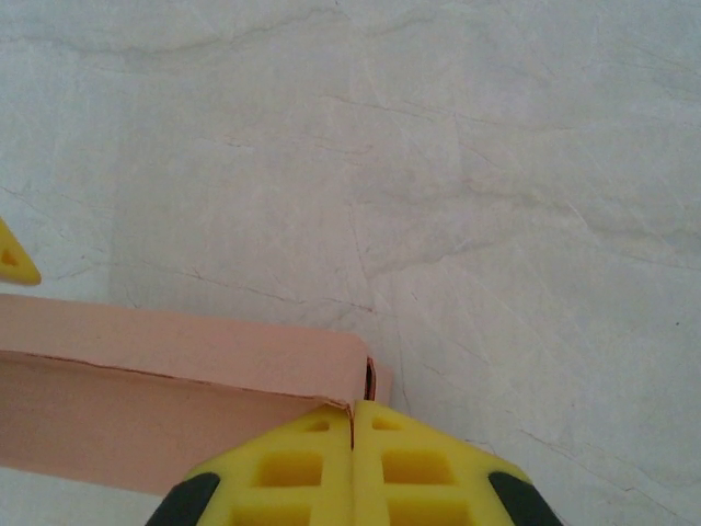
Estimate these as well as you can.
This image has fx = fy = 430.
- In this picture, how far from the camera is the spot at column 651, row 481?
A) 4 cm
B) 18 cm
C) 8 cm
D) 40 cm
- B
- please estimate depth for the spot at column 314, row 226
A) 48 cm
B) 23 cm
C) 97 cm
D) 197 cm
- B
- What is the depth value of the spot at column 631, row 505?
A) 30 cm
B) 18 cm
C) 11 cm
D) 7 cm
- B
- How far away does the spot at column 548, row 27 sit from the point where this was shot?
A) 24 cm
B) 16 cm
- A
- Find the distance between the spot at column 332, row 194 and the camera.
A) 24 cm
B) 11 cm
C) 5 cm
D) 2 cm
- A
